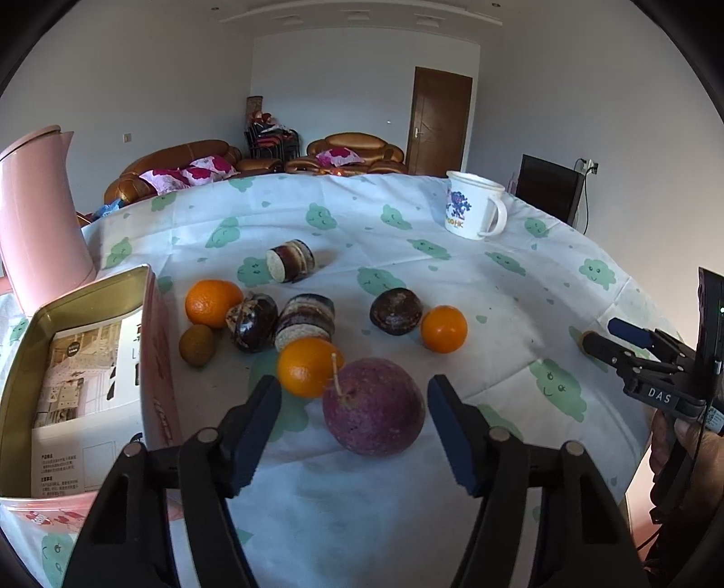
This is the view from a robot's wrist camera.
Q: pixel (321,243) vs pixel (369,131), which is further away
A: Pixel (369,131).
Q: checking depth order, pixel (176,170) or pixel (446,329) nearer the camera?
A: Pixel (446,329).
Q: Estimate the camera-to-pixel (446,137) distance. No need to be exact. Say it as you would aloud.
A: Three hundred forty-seven centimetres.
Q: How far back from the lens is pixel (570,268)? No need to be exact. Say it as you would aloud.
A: Thirty-three centimetres.
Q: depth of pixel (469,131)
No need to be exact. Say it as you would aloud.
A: Three hundred thirty-three centimetres.
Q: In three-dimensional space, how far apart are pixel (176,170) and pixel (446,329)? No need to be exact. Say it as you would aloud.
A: Two hundred seventy-three centimetres.
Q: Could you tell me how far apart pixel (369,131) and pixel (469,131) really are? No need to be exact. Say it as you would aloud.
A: One hundred fifty-seven centimetres.
